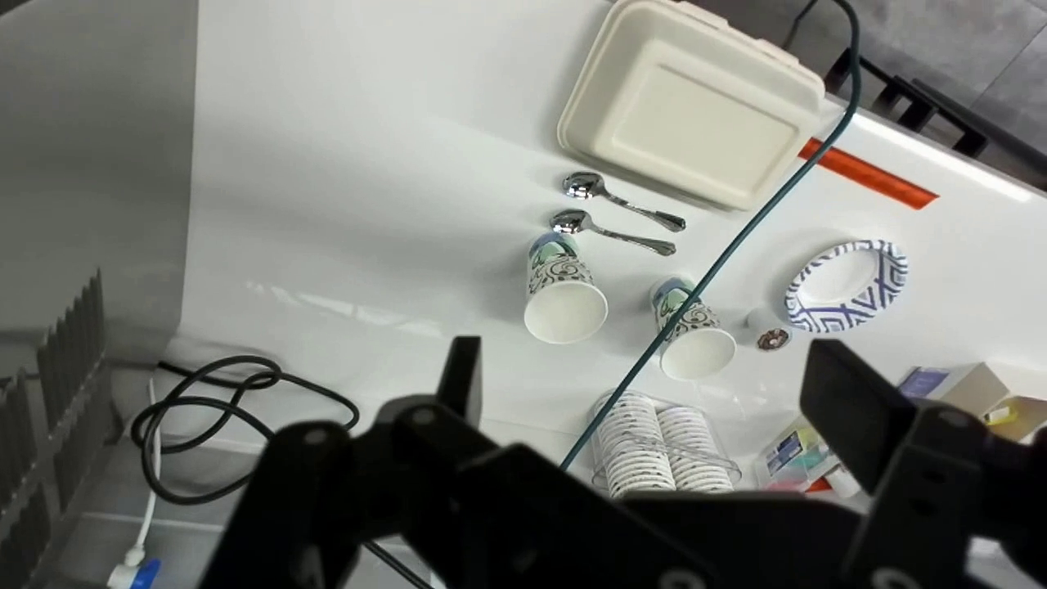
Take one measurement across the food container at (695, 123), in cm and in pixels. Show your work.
Physical size ≈ 21.7 cm
Opposite edges: (586, 60), (797, 154)
Size in the image = √((797 - 586)² + (154 - 60)²) = 231 px
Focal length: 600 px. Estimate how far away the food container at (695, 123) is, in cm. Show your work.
Depth = focal length · physical size / size in the image = 600 · 21.7 / 231 = 56.4 cm
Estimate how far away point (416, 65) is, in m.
0.544
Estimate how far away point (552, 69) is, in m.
0.559
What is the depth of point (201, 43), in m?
0.524
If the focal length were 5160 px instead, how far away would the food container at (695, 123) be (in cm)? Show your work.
Depth = focal length · physical size / size in the image = 5160 · 21.7 / 231 = 484.7 cm
